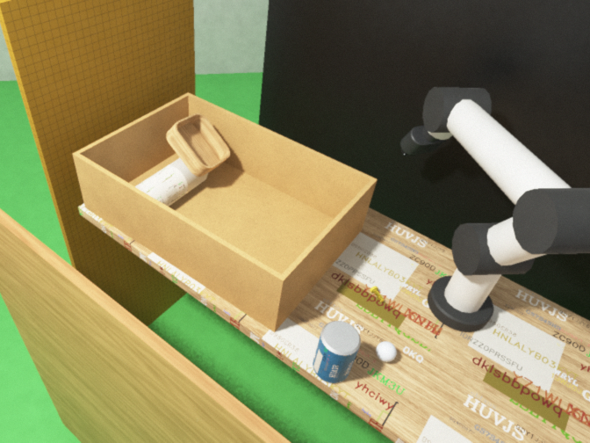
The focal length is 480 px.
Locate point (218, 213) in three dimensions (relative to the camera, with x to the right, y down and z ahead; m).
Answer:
(-0.203, -0.022, 1.242)

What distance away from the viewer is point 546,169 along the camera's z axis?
0.852 meters

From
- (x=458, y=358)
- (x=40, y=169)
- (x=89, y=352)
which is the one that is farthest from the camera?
(x=40, y=169)

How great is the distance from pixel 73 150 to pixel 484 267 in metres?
1.014

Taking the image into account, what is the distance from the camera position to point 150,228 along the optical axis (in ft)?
3.493

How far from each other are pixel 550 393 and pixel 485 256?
0.318m

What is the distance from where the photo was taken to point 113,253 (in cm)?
154.9

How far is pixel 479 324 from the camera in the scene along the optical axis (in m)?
1.054

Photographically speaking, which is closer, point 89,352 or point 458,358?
point 89,352

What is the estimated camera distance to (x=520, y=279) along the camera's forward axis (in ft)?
4.934

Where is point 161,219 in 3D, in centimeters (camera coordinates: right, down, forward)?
(-28.8, -0.5, 101.4)

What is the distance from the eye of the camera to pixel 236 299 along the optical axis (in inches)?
40.05

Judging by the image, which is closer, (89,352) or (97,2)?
(89,352)

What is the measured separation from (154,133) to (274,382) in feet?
3.569

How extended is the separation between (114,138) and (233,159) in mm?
346

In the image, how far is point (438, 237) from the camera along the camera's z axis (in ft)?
5.232

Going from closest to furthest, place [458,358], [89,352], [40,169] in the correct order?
[89,352] → [458,358] → [40,169]

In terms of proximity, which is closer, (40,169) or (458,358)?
(458,358)

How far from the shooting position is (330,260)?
1130mm

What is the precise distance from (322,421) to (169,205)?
1054 mm

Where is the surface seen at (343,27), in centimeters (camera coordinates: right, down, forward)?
(13.8, -55.9, 139.6)

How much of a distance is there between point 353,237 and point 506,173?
0.426m

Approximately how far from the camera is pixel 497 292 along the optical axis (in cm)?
117.0
